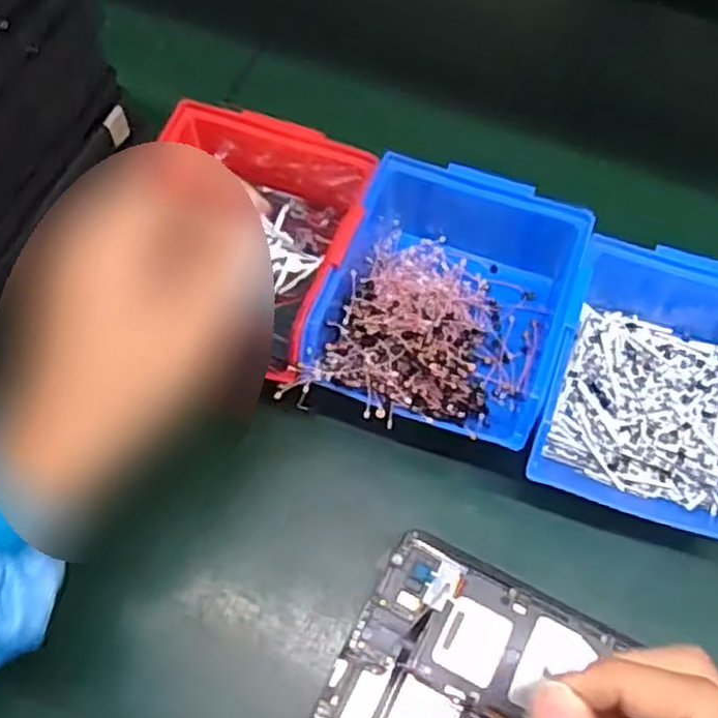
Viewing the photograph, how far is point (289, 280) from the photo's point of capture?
44.3cm

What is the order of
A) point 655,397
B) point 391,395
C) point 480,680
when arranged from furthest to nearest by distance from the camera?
point 655,397
point 391,395
point 480,680

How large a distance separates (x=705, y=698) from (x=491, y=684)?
138mm

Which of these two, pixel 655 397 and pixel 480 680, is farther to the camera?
pixel 655 397

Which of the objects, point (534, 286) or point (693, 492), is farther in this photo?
point (534, 286)

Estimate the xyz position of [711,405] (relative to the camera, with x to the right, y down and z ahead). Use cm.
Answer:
(19.9, 2.6, 42.3)

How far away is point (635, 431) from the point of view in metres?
0.419

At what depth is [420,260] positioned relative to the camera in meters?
0.452

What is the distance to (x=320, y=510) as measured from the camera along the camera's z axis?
408mm

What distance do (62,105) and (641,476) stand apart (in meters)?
0.362

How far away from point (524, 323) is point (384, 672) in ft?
0.694

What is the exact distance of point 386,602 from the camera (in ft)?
1.186

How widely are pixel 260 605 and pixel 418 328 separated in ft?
0.546

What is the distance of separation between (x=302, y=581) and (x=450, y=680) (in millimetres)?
91

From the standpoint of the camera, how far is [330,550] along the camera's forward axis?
40.1 cm

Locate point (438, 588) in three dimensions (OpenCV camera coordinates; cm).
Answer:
(3.8, 10.9, 36.1)

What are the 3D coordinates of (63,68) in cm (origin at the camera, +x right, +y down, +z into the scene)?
(-14.8, -14.6, 40.0)

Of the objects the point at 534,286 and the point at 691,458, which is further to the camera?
the point at 534,286

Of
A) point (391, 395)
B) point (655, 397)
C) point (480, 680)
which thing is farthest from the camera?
point (655, 397)

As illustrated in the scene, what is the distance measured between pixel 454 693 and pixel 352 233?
0.762ft

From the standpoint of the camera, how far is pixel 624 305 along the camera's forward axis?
0.449 meters

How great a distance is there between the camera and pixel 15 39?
1.181ft

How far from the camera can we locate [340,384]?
0.393 m
